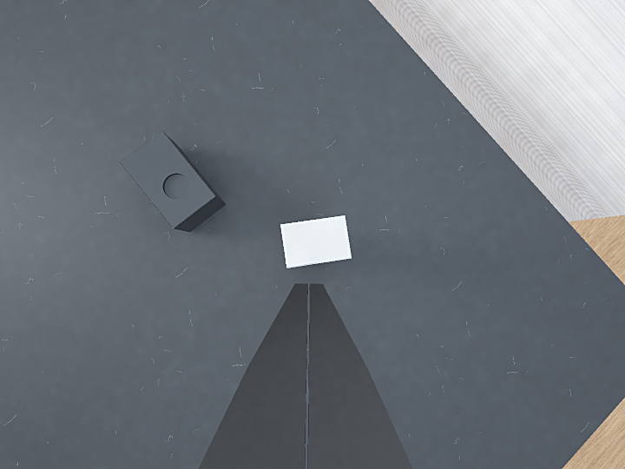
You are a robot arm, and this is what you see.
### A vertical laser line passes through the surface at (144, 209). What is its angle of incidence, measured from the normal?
About 0°

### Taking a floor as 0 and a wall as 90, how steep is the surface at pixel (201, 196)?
About 0°

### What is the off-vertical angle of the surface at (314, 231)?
About 90°

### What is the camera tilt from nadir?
About 6°

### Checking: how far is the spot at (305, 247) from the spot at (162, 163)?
About 5.9 inches

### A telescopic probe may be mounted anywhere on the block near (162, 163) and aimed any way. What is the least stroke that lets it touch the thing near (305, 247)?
About 2.4 inches

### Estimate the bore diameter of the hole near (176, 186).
About 0.8 inches

